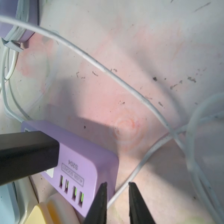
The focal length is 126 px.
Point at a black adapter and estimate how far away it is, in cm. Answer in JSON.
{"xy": [19, 152], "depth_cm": 10.3}
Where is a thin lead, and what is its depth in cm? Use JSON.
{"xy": [139, 165], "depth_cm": 11.4}
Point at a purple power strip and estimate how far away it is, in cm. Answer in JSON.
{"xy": [86, 165], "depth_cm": 10.9}
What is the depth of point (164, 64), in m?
0.10
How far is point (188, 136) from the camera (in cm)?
9.2
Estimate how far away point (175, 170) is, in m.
0.10
